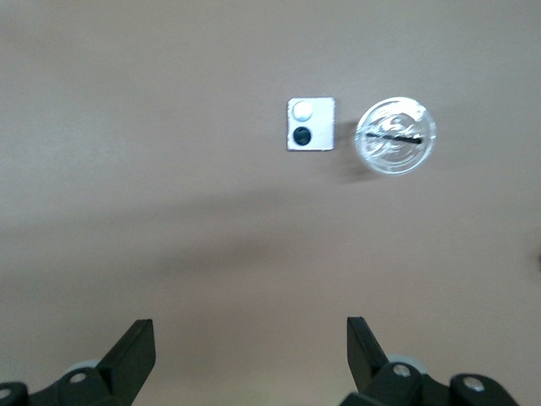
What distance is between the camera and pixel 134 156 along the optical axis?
1.930 ft

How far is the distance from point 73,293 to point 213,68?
51.6 cm

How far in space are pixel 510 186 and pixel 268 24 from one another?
0.486m

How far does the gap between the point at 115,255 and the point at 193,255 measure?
15.4 centimetres

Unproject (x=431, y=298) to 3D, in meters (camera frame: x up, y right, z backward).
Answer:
(-0.172, 0.291, -0.595)

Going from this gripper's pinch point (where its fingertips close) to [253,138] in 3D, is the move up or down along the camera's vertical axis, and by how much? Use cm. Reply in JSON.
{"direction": "up", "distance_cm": 17.4}

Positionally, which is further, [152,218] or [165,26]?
[152,218]

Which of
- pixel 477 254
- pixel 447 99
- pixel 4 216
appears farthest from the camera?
pixel 4 216

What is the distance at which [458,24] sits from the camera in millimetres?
508

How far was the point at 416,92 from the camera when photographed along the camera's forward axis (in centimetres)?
53.2

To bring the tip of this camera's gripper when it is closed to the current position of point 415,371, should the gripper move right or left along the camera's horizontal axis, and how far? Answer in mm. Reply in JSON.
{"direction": "right", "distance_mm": 56}

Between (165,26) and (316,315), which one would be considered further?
(316,315)

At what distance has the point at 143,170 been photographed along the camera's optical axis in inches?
23.30

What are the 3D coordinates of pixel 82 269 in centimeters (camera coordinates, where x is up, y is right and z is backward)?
(-12.8, -37.4, -63.8)

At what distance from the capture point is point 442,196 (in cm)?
56.0

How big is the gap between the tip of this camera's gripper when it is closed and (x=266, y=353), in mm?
533

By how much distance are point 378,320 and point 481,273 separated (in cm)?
20.2

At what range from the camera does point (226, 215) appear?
0.597 metres

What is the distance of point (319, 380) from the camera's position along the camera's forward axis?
0.644m

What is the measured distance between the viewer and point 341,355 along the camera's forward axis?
0.630 meters

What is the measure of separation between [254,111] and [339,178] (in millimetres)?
186

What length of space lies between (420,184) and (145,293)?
550 mm

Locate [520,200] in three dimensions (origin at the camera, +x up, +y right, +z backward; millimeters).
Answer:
(6, 421, -551)

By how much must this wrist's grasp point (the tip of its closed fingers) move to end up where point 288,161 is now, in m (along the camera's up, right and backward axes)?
(0.133, 0.039, -0.406)

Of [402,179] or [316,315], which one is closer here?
[402,179]

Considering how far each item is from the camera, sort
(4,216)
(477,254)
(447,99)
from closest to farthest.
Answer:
(447,99)
(477,254)
(4,216)

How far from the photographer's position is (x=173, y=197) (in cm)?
59.7
